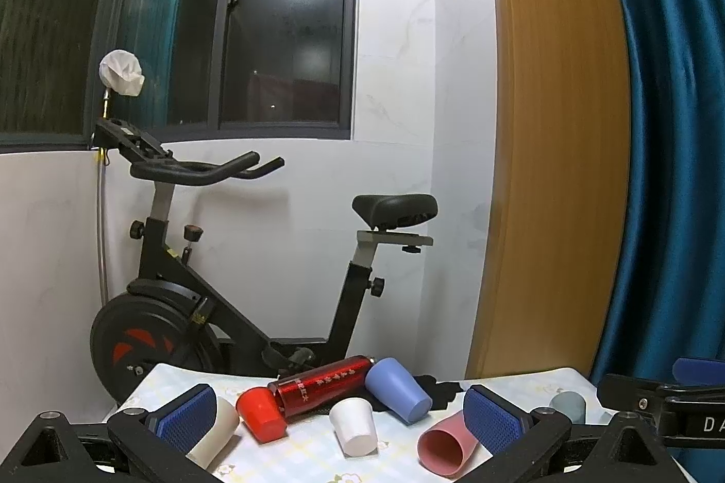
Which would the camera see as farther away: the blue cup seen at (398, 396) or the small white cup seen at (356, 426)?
blue cup
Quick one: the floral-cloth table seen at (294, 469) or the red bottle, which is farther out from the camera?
red bottle
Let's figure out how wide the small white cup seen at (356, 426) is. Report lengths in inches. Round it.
2
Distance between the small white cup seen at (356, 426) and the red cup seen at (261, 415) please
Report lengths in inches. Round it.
5
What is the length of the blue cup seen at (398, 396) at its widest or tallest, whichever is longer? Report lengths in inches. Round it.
5
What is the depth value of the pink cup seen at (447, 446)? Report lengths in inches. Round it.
19
